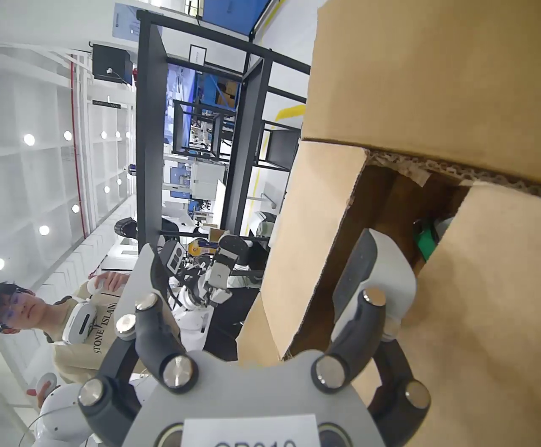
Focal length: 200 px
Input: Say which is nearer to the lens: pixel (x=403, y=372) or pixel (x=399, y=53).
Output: Pixel (x=403, y=372).
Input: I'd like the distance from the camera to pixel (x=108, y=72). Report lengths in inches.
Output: 108.2 inches.
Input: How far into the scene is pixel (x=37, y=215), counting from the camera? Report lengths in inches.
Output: 135.5 inches.
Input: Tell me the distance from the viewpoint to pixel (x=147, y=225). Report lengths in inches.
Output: 27.2 inches.
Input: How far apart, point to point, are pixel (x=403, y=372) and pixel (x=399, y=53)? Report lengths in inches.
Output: 6.3 inches.
